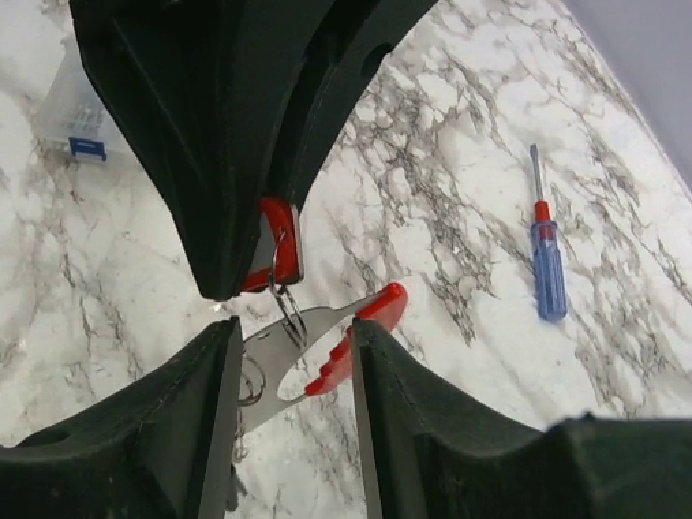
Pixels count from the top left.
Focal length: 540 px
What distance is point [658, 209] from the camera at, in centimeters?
59
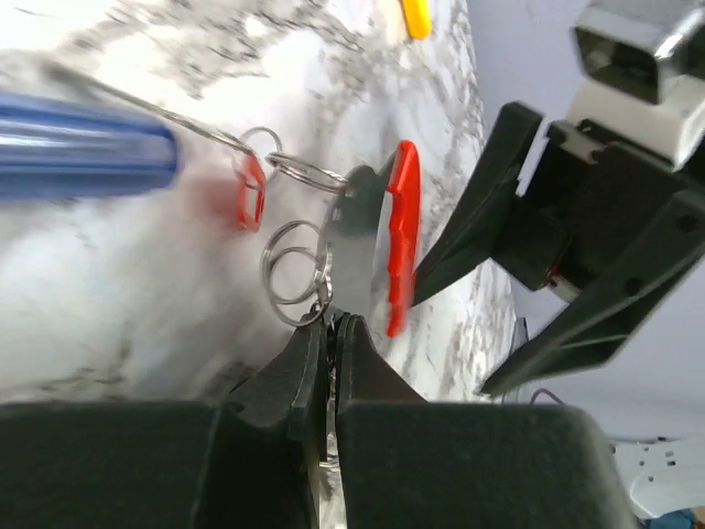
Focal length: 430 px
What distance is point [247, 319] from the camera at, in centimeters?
16
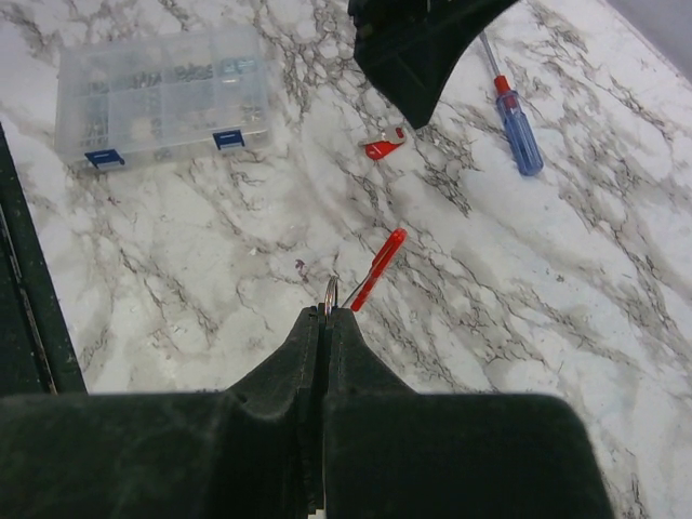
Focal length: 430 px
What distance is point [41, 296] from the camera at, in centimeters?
39
